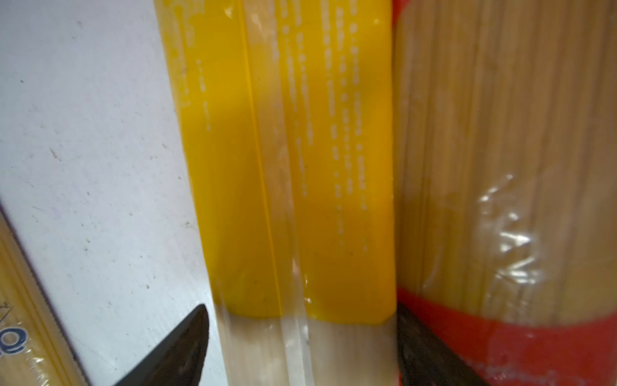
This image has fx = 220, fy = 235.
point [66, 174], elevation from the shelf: 0cm
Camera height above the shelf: 10cm
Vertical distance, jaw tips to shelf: 2cm
